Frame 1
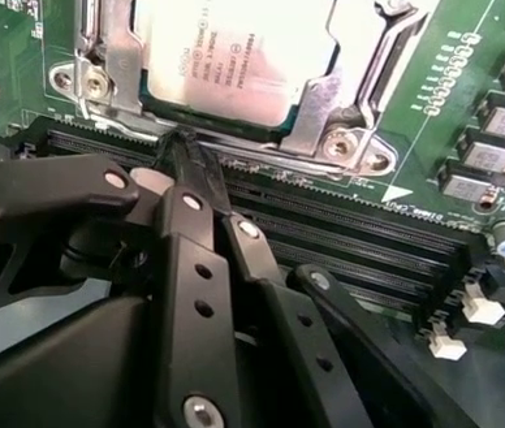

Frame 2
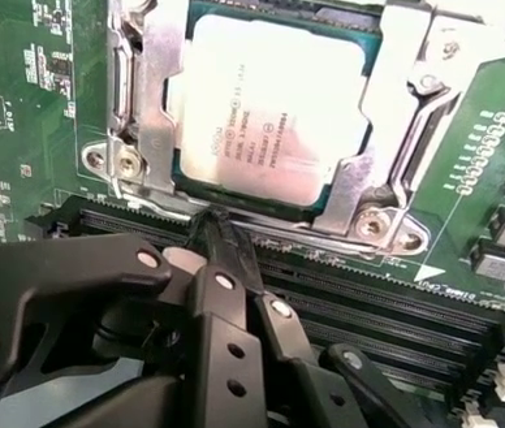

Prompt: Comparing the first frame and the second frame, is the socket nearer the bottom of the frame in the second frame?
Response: yes

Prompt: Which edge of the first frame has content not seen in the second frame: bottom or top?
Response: bottom

